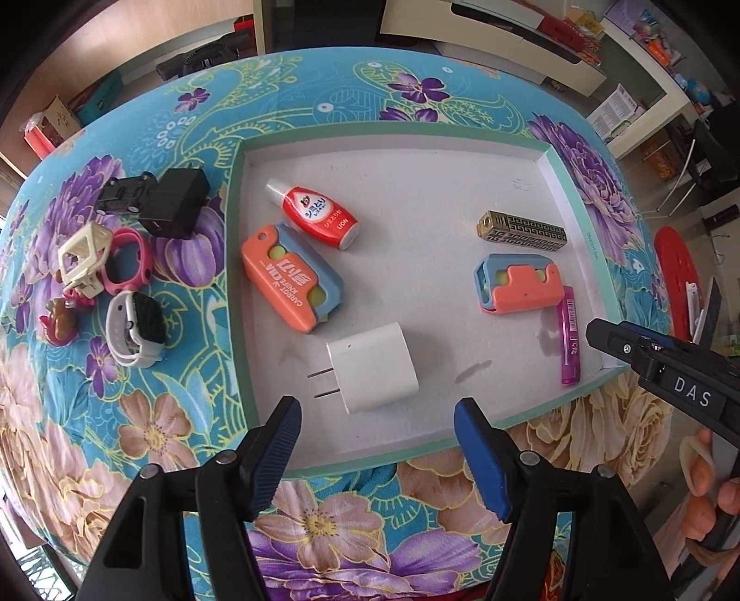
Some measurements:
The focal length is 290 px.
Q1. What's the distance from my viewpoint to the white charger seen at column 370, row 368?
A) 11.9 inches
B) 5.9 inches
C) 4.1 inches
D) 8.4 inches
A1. B) 5.9 inches

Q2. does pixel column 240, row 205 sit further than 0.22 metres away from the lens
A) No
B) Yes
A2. A) No

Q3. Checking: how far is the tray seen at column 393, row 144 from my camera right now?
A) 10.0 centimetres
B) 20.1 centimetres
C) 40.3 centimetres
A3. B) 20.1 centimetres

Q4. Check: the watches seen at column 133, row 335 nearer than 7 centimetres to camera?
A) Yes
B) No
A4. B) No

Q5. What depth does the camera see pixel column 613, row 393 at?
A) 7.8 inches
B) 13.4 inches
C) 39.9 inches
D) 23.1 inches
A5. A) 7.8 inches

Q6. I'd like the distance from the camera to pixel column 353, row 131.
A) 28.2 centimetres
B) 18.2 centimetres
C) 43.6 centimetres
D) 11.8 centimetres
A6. B) 18.2 centimetres

